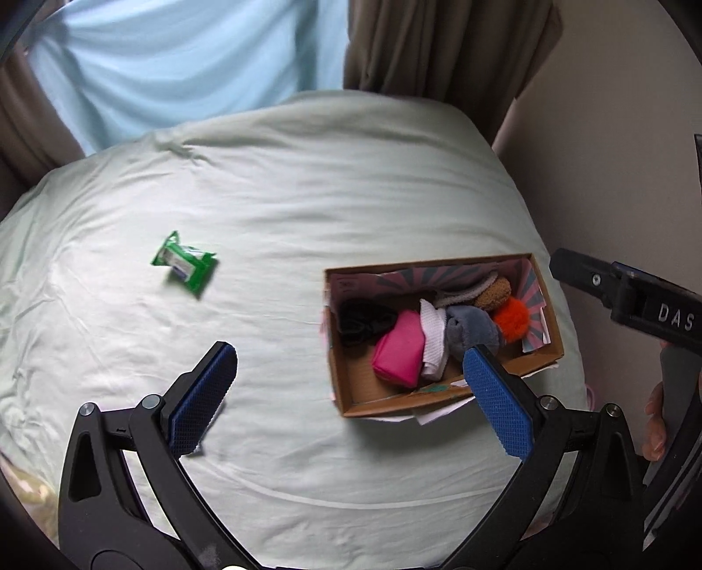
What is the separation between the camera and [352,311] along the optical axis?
372mm

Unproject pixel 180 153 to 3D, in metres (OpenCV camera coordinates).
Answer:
(-0.423, -0.288, 0.523)

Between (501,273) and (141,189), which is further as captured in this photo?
(141,189)

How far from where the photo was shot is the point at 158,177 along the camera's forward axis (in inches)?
19.62

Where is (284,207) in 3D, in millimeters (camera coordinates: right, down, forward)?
(-123, -115, 475)

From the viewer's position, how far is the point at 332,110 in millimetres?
552

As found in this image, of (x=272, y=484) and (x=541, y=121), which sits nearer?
(x=272, y=484)

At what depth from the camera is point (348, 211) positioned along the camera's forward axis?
1.565 feet

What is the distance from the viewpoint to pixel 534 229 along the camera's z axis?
48.9 cm

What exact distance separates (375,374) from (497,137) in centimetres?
86.3

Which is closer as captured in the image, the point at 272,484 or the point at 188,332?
the point at 272,484

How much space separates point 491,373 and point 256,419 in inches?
13.70

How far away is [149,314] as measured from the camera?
0.370 metres

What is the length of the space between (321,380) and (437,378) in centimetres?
16.3

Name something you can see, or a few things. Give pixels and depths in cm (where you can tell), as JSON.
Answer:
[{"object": "cardboard box", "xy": [351, 386]}, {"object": "grey plush", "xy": [472, 331], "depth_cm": 32.1}, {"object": "wall", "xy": [614, 132]}, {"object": "bed sheet", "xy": [263, 197], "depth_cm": 48.3}, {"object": "green packet", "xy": [184, 263], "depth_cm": 38.0}, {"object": "orange pompom", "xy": [511, 318], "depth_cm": 34.2}]

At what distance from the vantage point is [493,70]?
58.0 cm

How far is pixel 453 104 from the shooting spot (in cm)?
73.5

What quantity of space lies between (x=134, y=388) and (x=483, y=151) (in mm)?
896
